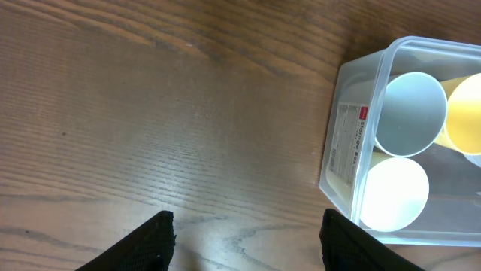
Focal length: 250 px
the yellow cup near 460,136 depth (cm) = 23.7
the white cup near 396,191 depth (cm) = 23.1
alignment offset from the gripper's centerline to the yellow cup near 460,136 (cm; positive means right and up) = 21.4, -3.3
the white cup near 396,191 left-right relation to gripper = right
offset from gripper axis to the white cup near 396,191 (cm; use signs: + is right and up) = 14.7, -7.7
